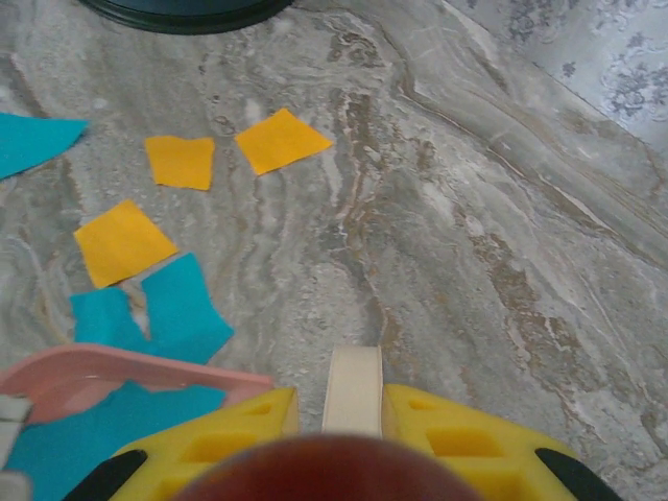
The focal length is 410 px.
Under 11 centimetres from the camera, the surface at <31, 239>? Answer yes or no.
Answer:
no
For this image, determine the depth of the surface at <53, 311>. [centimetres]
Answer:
~23.3 centimetres
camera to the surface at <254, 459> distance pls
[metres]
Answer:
~0.062 metres
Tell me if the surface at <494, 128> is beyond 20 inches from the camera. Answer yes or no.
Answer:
no
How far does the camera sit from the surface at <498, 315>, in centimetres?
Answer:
~26.6 centimetres
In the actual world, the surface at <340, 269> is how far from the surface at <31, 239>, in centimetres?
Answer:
~19.4 centimetres
